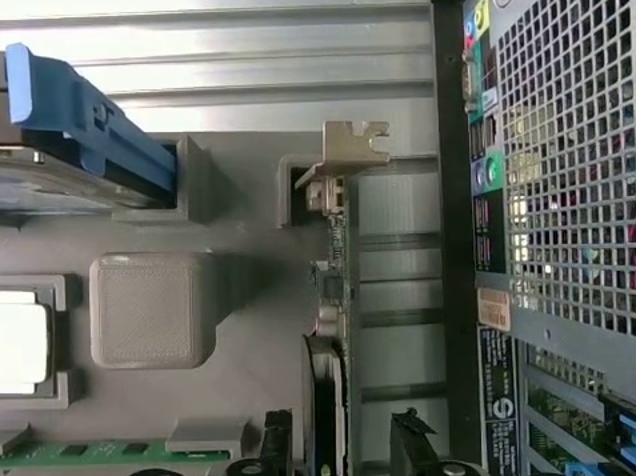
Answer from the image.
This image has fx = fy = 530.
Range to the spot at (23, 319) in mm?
247 mm
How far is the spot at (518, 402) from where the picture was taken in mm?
258 mm
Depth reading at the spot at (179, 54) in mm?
275 mm
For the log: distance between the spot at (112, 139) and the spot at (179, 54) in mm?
137 mm
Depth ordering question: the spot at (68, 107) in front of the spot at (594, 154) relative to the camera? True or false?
true
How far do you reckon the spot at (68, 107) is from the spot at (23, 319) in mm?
168 mm
